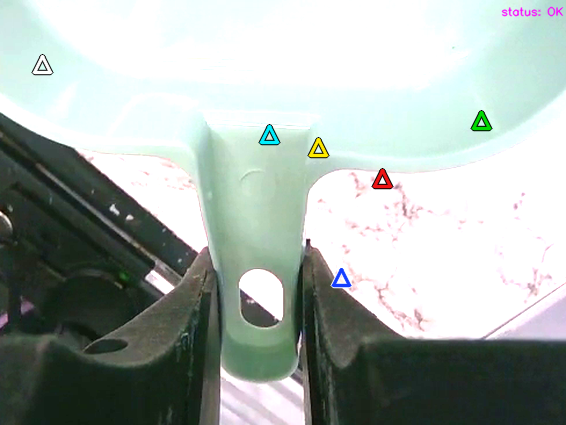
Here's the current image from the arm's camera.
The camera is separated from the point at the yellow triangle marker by 10 cm.
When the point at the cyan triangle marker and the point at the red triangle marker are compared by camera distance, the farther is the point at the red triangle marker.
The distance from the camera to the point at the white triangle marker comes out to 10 cm.
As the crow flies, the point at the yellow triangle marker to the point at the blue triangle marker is 26 cm.
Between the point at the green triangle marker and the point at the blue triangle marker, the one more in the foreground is the point at the green triangle marker.
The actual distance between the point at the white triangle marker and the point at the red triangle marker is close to 24 cm.
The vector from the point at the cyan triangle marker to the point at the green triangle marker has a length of 5 cm.
